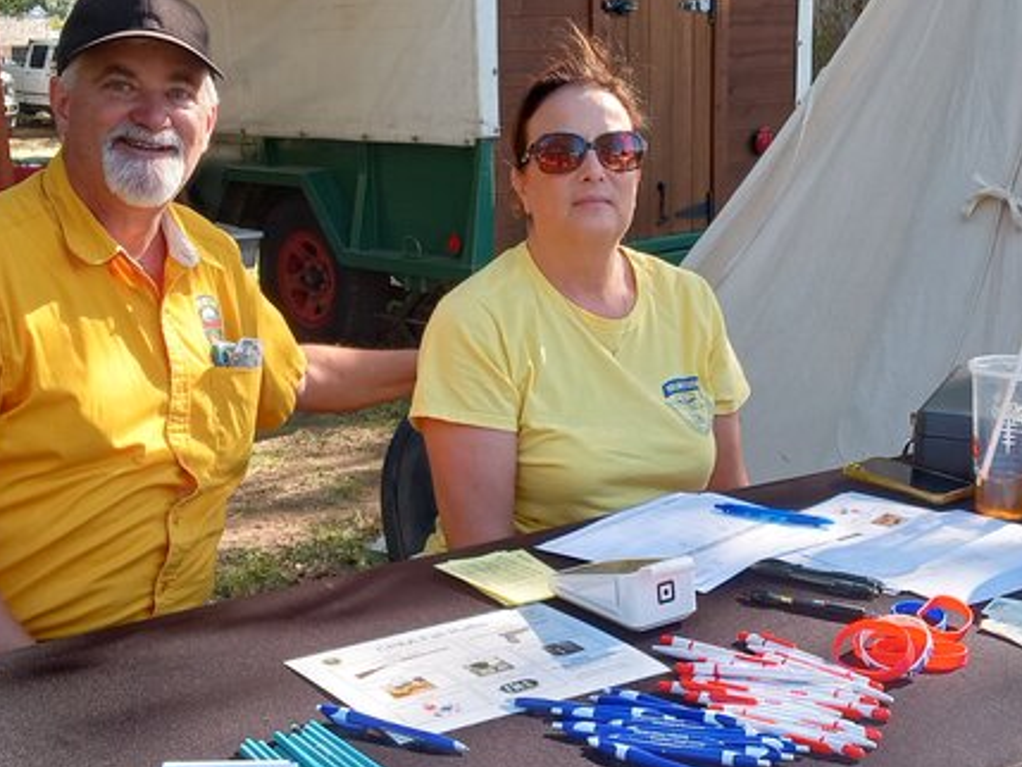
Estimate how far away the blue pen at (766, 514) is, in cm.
229.7
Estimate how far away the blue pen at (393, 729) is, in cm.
155.4
